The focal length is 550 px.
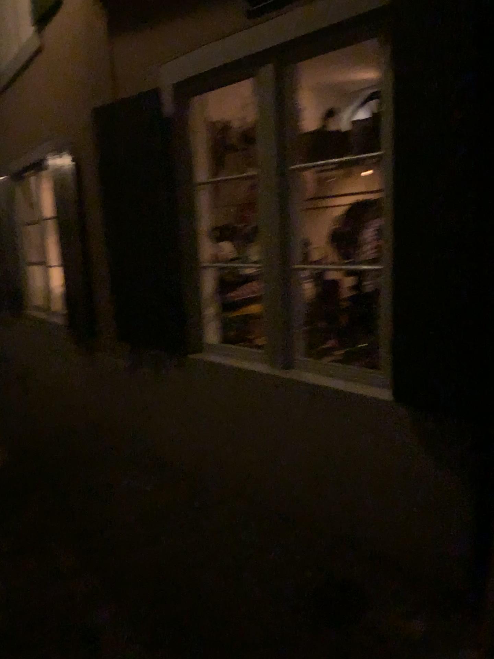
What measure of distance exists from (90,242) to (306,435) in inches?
98.5

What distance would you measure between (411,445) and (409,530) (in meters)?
0.39

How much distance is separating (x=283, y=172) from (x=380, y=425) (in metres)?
1.28

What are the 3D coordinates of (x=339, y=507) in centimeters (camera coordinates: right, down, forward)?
(45, 88, 263)

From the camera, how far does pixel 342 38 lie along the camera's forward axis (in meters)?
2.33

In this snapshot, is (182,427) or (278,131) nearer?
(278,131)

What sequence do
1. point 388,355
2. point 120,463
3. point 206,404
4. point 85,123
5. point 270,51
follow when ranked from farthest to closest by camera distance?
point 85,123 > point 120,463 > point 206,404 > point 270,51 > point 388,355

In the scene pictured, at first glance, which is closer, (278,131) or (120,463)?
(278,131)

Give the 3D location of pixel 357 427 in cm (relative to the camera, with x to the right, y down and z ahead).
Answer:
(50, 47, 248)

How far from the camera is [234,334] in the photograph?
3.47 m

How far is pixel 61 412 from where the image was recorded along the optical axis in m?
4.86

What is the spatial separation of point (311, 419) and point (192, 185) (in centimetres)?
148

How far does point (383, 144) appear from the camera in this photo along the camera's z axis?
225cm

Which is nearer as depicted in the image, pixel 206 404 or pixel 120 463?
pixel 206 404

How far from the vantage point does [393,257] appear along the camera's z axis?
2.17 m

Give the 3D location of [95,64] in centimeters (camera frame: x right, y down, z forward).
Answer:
(-101, -174, 370)

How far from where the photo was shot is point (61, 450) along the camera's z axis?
4.05m

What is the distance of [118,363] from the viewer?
408cm

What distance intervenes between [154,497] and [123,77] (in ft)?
8.35

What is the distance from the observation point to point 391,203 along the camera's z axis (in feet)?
7.06

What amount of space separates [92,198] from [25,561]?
2.52 metres

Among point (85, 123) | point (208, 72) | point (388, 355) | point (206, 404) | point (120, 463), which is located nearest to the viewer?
point (388, 355)

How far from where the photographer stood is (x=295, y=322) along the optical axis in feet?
9.06
